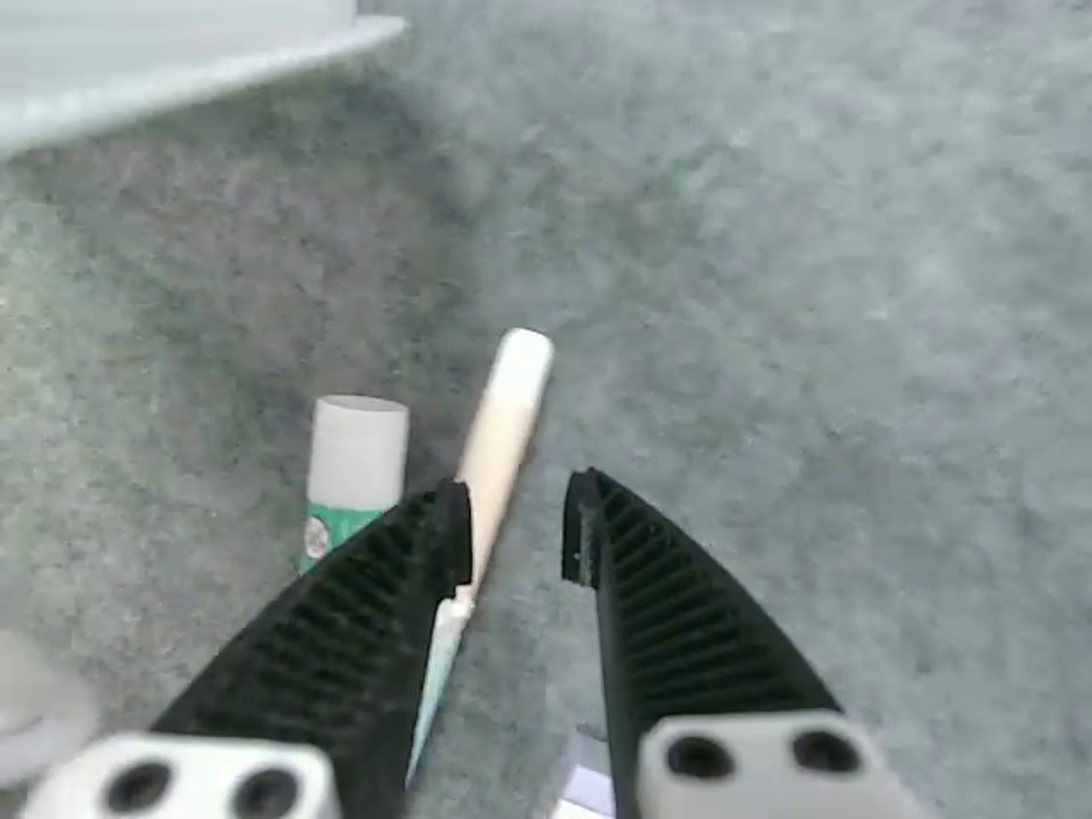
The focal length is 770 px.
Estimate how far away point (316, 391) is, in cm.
17.8
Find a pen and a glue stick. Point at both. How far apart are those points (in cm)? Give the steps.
Pen: pixel (507, 418), depth ≈ 17.3 cm
Glue stick: pixel (355, 466), depth ≈ 16.2 cm
Gap across the image ≈ 3.3 cm
Depth gap = 17.3 − 16.2 = 1.1 cm
Distance = √(gap across the image² + depth gap²) = √(3.3² + 1.1²) = 3.5 cm
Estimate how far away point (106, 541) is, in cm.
18.2
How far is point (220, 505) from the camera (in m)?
0.181
